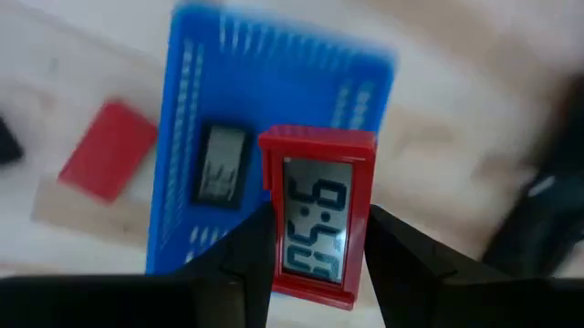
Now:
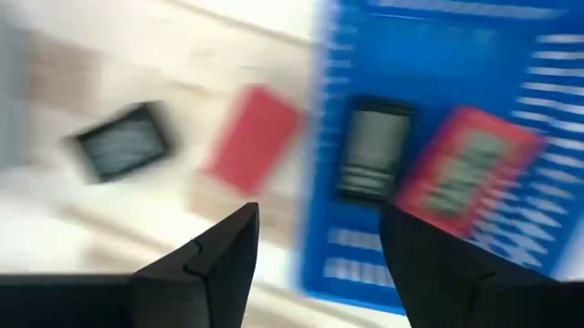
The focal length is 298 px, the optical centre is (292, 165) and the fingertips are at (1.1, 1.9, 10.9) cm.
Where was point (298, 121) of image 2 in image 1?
[155, 133]
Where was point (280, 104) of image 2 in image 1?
[137, 117]
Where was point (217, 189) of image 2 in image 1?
[72, 197]
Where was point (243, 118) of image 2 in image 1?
[100, 129]
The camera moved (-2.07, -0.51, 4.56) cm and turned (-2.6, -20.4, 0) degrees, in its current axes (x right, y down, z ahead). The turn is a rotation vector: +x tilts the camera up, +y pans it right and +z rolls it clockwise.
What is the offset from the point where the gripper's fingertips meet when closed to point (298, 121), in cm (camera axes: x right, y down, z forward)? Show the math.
In image 1: (155, 133)
Lens distortion: small
Corrected for the turn = (155, 133) rotated by (2.6, 20.4, 0) degrees = (269, 123)
Parallax in x = 269 - 298 = -29 px
Pixels from centre = 269 - 292 = -23 px
Depth = (focal length × move right - pixels from centre × move ahead) / parallax = (298 × (-2.07) - (-23) × 4.56) / (-29) = (-616.86 - (-104.88)) / (-29) = -511.98 / (-29) = 17.7 cm
Right of the camera = (x - centre x) × depth / focal length = (298 - 292) × 17.7 / 298 = 0.4 cm
Down from the camera = (y - centre y) × depth / focal length = (121 - 165) × 17.7 / 298 = -2.6 cm
Offset = (right, down, depth) - fingertips = (0.4, -2.6, 17.7) - (1.1, 1.9, 10.9) = (-0.7, -4.5, 6.8) cm
Is that point where the fingertips would close? no
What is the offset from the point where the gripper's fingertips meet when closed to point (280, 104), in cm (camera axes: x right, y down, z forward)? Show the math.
In image 1: (137, 117)
Lens distortion: small
Corrected for the turn = (137, 117) rotated by (2.6, 20.4, 0) degrees = (254, 109)
Parallax in x = 254 - 280 = -26 px
Pixels from centre = 254 - 292 = -38 px
Depth = (focal length × move right - pixels from centre × move ahead) / parallax = (298 × (-2.07) - (-38) × 4.56) / (-26) = (-616.86 - (-173.28)) / (-26) = -443.58 / (-26) = 17.1 cm
Right of the camera = (x - centre x) × depth / focal length = (280 - 292) × 17.1 / 298 = -0.7 cm
Down from the camera = (y - centre y) × depth / focal length = (104 - 165) × 17.1 / 298 = -3.5 cm
Offset = (right, down, depth) - fingertips = (-0.7, -3.5, 17.1) - (1.1, 1.9, 10.9) = (-1.8, -5.4, 6.2) cm
Is that point where the fingertips would close? no
